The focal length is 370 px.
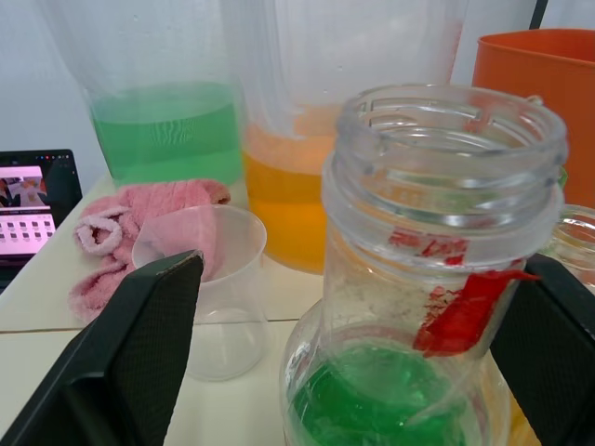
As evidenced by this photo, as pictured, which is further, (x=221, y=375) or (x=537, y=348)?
(x=221, y=375)

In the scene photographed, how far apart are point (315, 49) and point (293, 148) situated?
0.065 m

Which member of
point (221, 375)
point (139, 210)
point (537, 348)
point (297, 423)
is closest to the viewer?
point (537, 348)

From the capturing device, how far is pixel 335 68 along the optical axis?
0.764 ft

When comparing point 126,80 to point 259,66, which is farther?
point 126,80

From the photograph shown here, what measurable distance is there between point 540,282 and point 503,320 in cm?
1.2

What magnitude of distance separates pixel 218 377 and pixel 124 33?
28.6 cm

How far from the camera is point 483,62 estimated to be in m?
0.382

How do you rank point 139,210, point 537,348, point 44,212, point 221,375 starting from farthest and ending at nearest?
1. point 44,212
2. point 139,210
3. point 221,375
4. point 537,348

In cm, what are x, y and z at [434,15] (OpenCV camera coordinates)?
(9.4, -14.2, 24.7)

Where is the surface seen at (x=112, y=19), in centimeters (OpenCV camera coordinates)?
(-15.2, -16.8, 30.0)

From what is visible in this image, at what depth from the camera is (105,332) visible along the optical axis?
61 millimetres

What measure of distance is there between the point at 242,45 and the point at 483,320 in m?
0.203

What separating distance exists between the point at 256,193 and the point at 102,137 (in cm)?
20.5

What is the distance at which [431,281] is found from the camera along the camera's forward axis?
0.213ft

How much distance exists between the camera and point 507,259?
0.220 feet

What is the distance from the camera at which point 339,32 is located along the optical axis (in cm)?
22.2

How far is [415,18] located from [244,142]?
0.146 meters

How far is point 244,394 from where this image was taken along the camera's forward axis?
21.6 cm

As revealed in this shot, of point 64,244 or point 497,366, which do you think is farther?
point 64,244

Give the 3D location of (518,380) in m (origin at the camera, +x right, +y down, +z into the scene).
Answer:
(0.046, 0.033, 0.075)

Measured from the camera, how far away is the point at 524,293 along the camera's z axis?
7.1 centimetres

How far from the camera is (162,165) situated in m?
0.382
